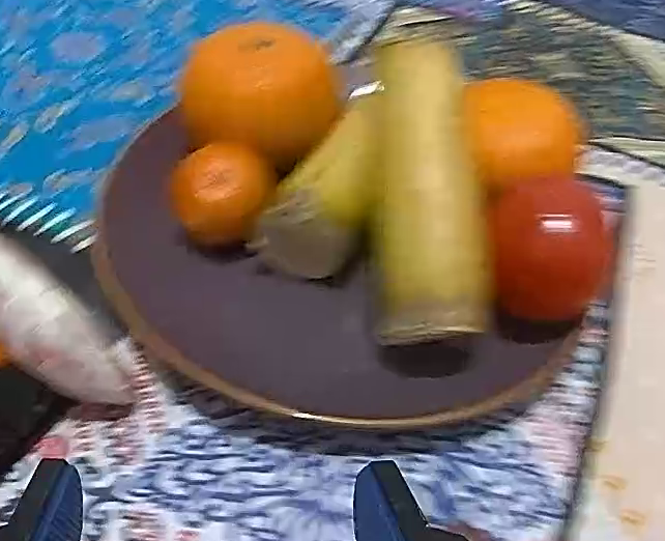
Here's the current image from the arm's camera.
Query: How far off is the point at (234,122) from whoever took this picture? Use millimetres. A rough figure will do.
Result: 239 mm
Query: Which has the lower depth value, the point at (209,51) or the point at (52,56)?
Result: the point at (209,51)
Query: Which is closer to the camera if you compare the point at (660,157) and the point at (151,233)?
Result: the point at (151,233)
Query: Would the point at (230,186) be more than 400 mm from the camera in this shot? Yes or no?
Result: no
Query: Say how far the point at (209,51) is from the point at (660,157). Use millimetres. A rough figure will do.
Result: 247 mm
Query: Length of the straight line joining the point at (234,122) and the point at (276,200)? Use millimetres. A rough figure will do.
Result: 42 mm
